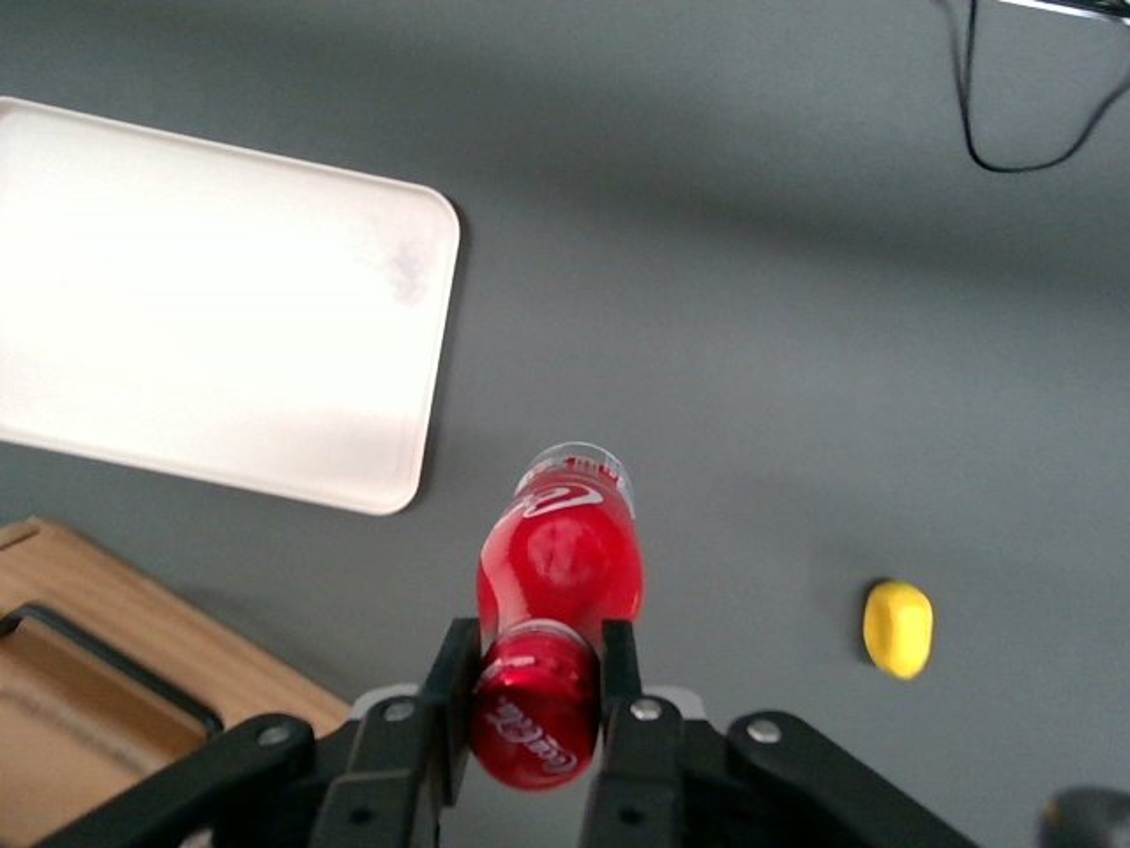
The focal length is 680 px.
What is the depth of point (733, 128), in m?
0.520
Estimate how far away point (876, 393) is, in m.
0.561
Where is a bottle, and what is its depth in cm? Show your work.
Pixel: (558, 560)
Edge pixels: (479, 613), (634, 618)
Apparent span = sqrt((634 - 479)^2 + (618 - 613)^2) = 155 px
Real span ≈ 4.2 cm
Depth = focal length * real span / apparent span = 680 * 4.2 / 155 = 18.4 cm
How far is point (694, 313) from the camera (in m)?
0.548
